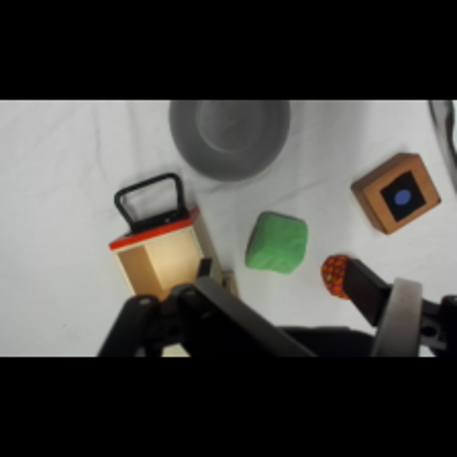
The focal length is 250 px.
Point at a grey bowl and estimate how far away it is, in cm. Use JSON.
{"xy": [225, 139], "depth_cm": 30.8}
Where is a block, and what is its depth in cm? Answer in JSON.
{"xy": [400, 190], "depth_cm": 35.7}
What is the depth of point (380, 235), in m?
0.419
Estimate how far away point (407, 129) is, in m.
0.367
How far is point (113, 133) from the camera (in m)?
0.362
